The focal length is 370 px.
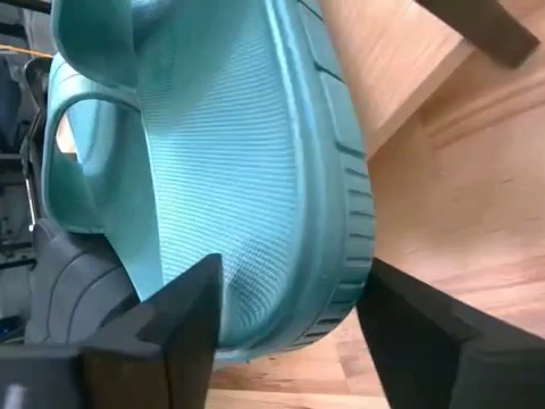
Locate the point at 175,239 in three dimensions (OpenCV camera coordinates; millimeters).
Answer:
(-38, 14, 144)

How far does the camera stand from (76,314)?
229 mm

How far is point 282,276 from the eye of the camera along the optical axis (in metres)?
0.09

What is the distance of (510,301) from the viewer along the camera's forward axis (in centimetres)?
14.9

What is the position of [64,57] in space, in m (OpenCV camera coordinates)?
(-0.101, -0.071, 0.174)

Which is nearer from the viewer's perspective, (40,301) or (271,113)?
(271,113)

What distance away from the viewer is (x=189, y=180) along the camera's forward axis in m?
0.14

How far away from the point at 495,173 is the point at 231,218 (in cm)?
10.8

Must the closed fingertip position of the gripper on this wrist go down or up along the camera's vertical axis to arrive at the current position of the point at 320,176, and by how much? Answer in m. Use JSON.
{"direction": "up", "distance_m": 0.025}

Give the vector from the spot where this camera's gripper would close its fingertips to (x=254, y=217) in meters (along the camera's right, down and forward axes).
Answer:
(-0.011, -0.015, 0.000)

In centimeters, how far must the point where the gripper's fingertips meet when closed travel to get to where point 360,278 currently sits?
2.4

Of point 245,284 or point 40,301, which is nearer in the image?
point 245,284

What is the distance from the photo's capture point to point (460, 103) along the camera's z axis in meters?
0.16

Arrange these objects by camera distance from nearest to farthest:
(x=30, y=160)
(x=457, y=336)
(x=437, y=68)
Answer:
(x=457, y=336) < (x=437, y=68) < (x=30, y=160)

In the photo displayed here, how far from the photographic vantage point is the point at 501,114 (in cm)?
14.7

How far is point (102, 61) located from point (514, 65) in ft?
0.60

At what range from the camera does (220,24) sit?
0.13m

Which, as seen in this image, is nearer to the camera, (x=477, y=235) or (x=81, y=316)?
(x=477, y=235)

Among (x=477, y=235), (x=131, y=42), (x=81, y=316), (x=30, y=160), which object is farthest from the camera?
(x=30, y=160)

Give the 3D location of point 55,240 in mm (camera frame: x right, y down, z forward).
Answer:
(-148, 24, 243)

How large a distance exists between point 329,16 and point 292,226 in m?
0.10

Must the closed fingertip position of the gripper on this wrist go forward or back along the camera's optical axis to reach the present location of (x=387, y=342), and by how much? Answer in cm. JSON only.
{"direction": "back", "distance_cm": 2.6}

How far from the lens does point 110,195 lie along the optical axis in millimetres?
239

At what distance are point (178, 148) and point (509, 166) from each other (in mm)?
131

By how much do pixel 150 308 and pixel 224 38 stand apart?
0.10 m

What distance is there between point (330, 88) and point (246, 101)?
0.103 feet

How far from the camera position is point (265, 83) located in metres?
0.11
